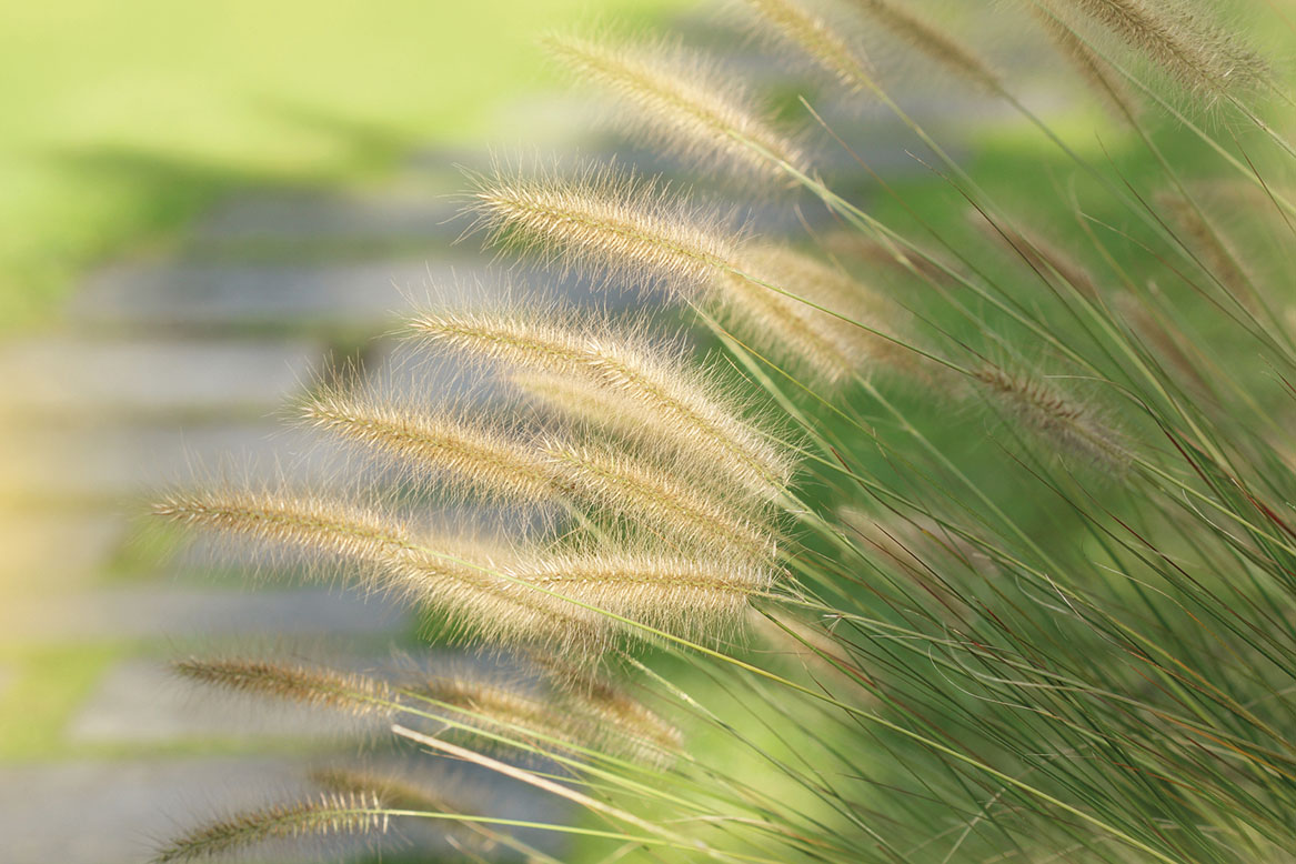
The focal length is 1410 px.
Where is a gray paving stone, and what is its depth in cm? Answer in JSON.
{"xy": [294, 294], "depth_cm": 233.7}
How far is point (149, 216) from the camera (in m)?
2.426
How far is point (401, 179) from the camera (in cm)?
255.2
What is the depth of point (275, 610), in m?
1.898
